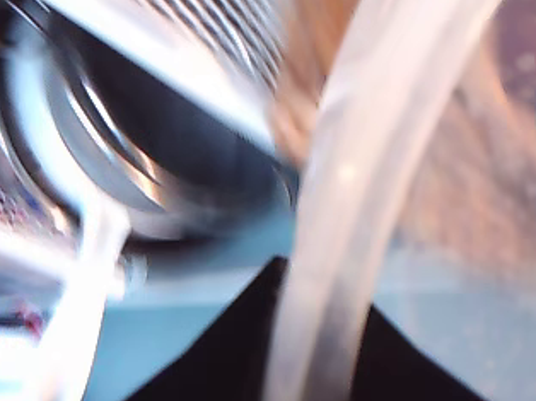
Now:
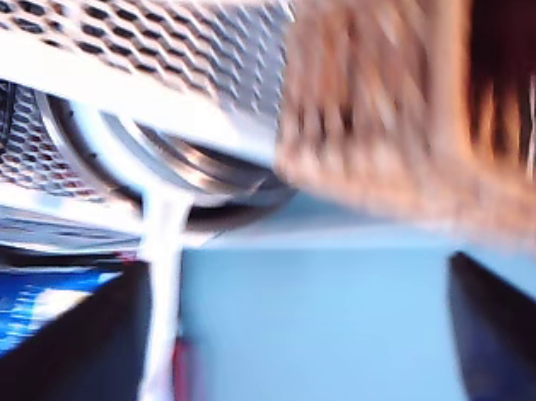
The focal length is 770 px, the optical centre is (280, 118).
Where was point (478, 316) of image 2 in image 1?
on the gripper
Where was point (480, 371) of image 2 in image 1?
on the gripper
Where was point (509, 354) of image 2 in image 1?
on the gripper
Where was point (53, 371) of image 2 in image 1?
on the gripper
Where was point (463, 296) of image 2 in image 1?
on the gripper
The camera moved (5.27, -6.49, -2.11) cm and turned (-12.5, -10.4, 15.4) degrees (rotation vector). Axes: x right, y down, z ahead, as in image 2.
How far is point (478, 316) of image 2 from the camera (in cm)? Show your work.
Same point in image 1: it moves with the camera, so can't triangulate
Estimated depth ≈ 11.3 cm
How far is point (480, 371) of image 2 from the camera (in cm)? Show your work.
Same point in image 1: it moves with the camera, so can't triangulate
Estimated depth ≈ 11.5 cm
